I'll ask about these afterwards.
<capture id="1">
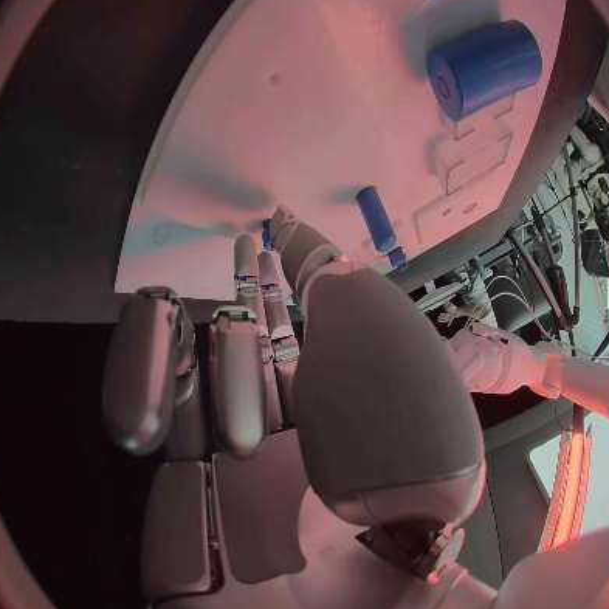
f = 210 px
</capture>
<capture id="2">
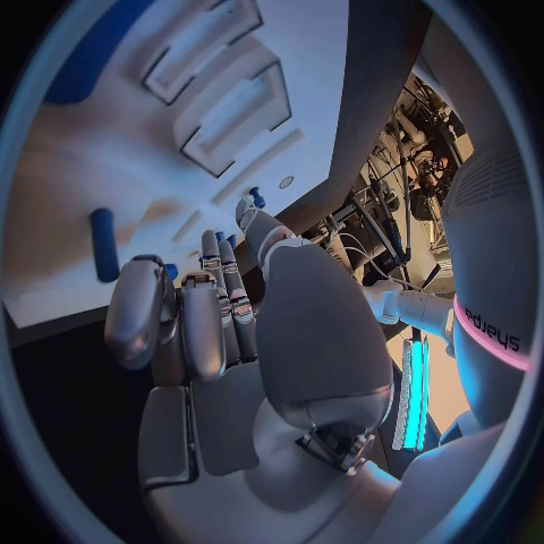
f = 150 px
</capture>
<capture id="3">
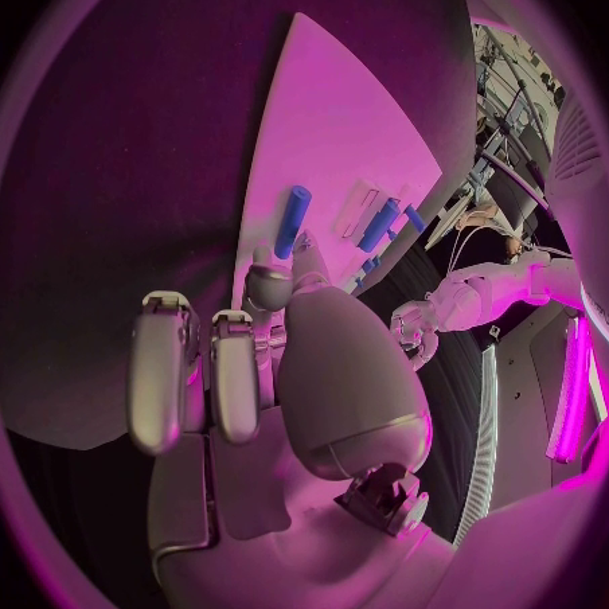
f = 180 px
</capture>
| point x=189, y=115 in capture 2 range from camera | 6.1cm |
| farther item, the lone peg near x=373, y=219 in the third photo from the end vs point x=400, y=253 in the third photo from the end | point x=400, y=253 in the third photo from the end |
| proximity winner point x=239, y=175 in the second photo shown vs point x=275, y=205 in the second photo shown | point x=239, y=175 in the second photo shown |
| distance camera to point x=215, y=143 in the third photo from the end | 8.3cm |
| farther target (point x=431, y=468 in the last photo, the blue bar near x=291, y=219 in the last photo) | point x=431, y=468 in the last photo |
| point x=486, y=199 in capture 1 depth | 21.6cm |
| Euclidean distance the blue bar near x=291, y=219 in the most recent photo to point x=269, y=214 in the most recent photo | 1.6cm |
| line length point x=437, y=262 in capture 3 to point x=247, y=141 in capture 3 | 267.9cm |
